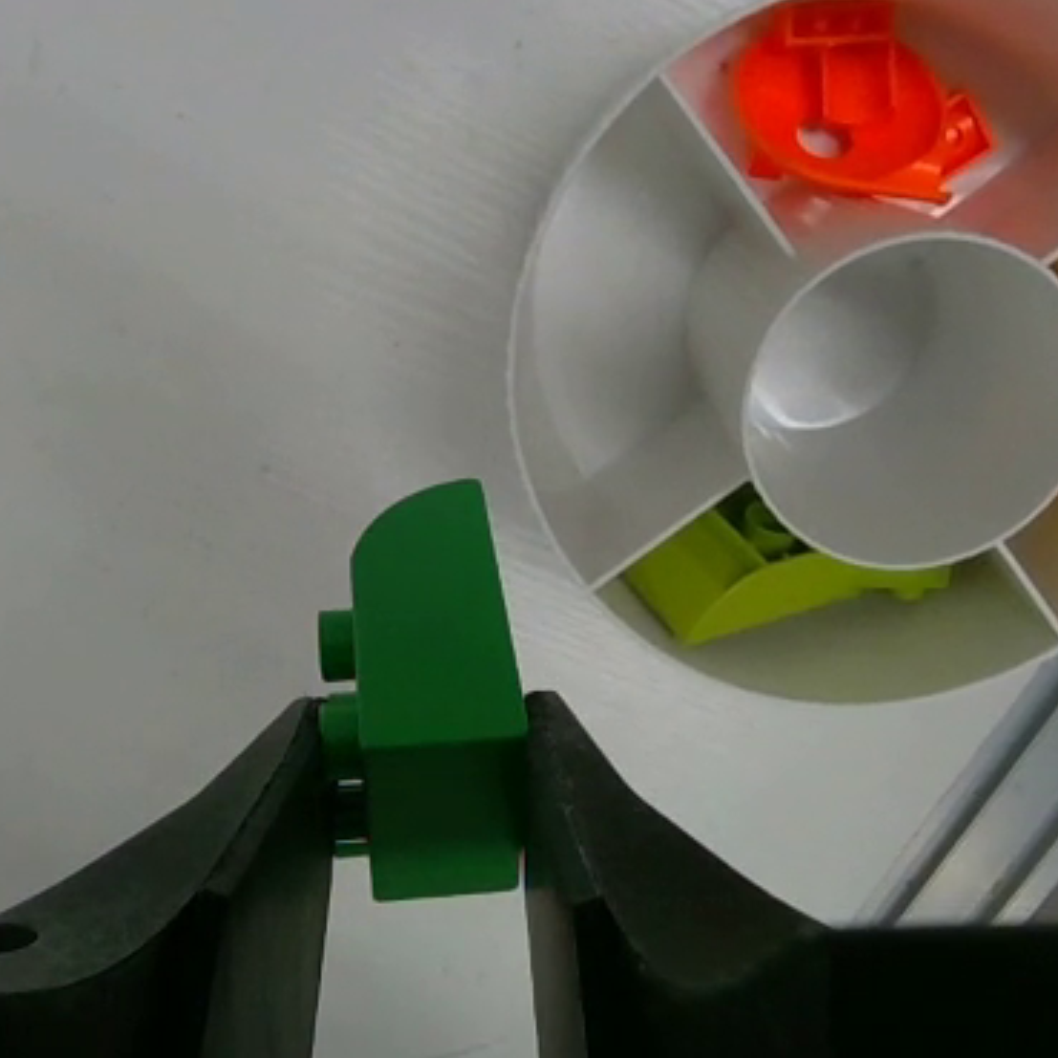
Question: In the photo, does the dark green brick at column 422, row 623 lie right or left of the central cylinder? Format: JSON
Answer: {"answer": "left"}

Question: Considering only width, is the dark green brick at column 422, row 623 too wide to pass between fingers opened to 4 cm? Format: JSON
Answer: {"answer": false}

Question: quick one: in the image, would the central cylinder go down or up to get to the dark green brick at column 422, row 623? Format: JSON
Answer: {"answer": "down"}

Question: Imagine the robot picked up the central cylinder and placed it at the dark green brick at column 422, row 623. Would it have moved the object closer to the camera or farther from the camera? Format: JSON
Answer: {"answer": "closer"}

